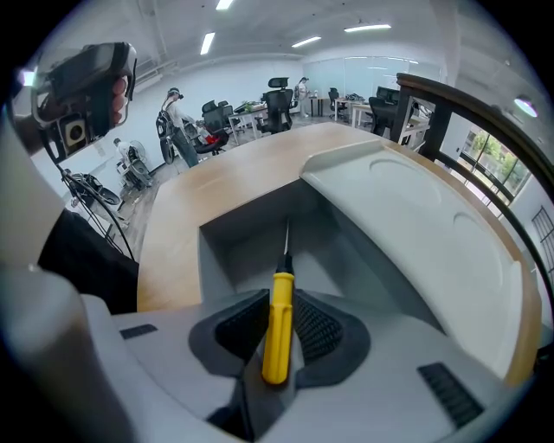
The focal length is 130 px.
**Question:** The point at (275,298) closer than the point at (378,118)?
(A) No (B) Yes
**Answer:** B

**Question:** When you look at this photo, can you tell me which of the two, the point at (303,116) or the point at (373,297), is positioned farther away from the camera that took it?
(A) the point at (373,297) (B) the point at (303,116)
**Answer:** B

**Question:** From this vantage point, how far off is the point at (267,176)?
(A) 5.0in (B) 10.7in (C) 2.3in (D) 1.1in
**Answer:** B

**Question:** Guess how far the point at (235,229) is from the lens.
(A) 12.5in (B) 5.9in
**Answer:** B

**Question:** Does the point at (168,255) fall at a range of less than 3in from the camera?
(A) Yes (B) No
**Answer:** B

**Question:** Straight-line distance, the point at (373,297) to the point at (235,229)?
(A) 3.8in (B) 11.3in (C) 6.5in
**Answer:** C

